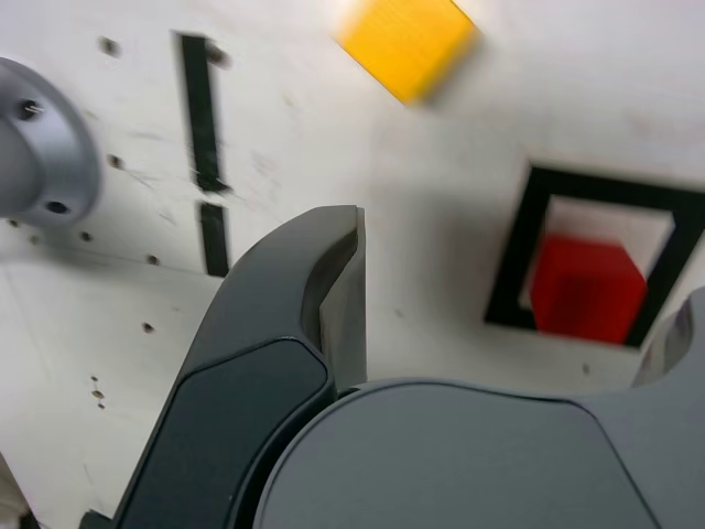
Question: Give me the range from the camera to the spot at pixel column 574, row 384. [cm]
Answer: 28.0 cm

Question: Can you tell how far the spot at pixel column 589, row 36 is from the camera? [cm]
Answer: 18.6 cm

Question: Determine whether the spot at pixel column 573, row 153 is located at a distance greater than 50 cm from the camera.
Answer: No

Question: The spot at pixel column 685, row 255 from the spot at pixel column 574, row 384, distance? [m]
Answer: 0.105 m

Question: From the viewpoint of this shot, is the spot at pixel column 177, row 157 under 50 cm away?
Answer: Yes

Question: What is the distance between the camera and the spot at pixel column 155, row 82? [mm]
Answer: 235 mm

